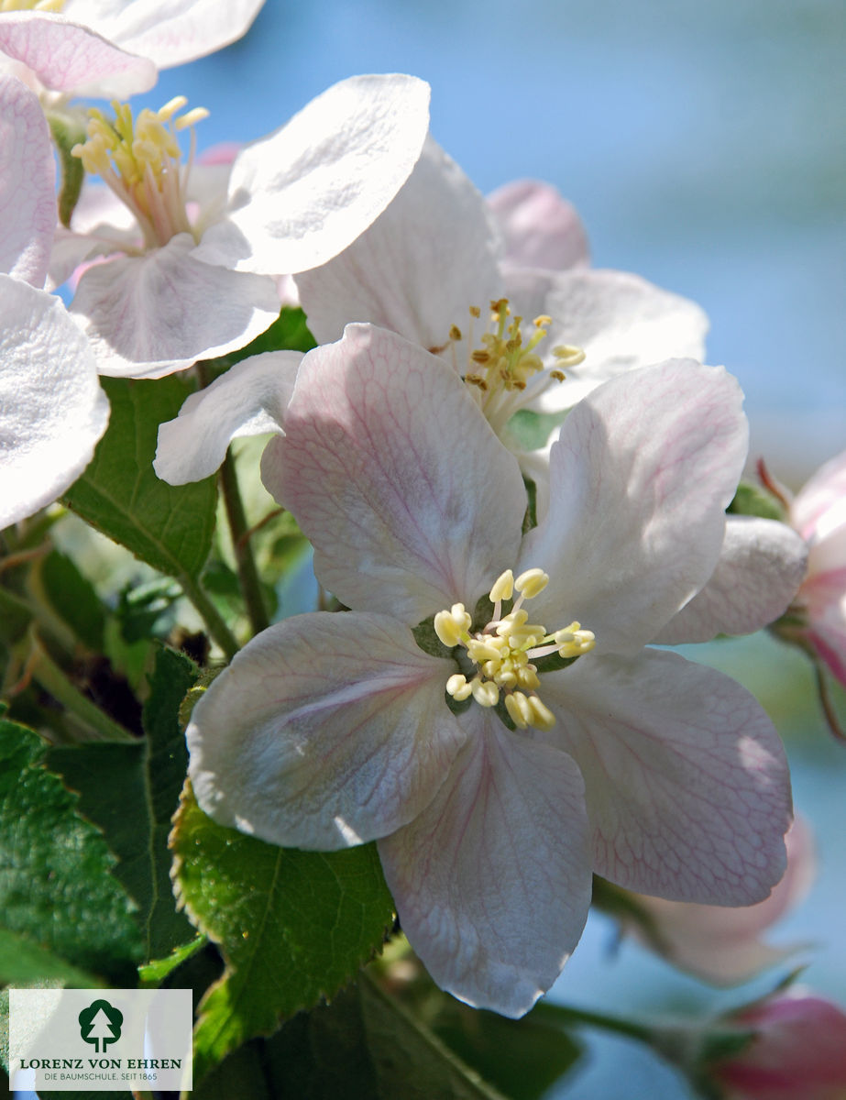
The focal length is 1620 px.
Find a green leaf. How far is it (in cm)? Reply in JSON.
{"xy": [140, 799], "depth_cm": 11.7}
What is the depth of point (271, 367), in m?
0.110
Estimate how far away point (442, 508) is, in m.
0.114
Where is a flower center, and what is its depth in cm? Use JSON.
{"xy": [510, 650], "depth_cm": 11.2}
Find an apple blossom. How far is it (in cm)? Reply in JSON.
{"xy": [484, 677], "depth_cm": 11.4}
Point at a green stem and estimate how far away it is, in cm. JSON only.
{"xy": [242, 545], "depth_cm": 13.1}
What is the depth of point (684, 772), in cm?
11.3
